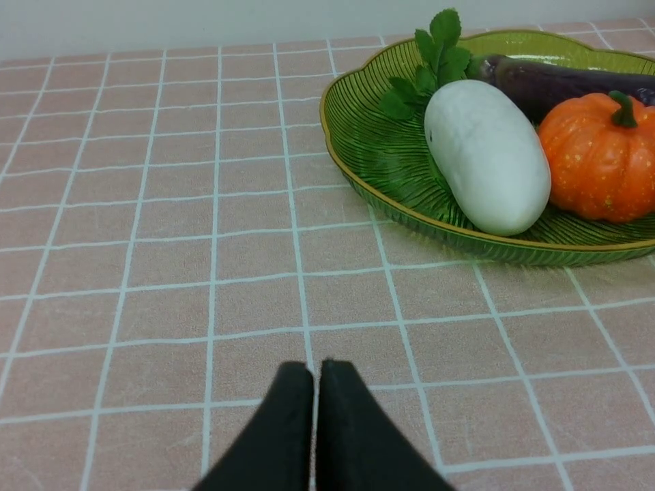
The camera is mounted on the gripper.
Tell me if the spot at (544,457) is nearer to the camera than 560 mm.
yes
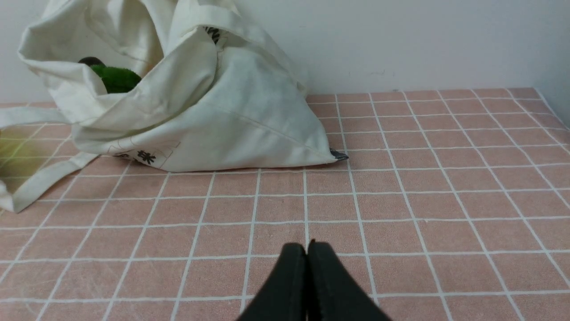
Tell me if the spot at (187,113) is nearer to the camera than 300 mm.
no
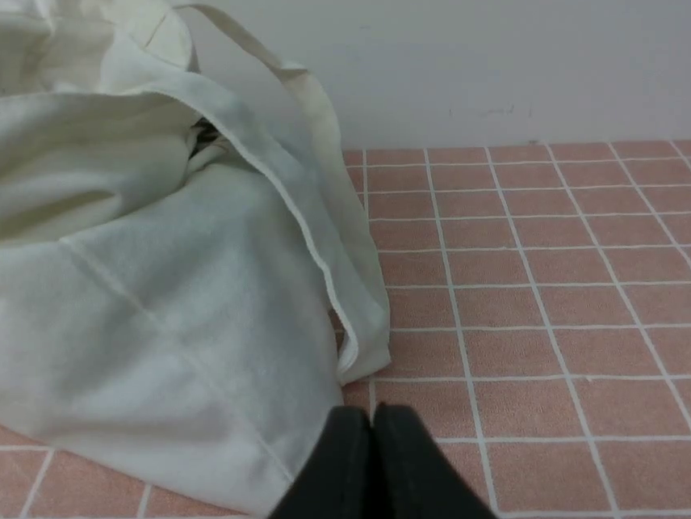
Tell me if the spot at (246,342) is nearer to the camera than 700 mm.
yes
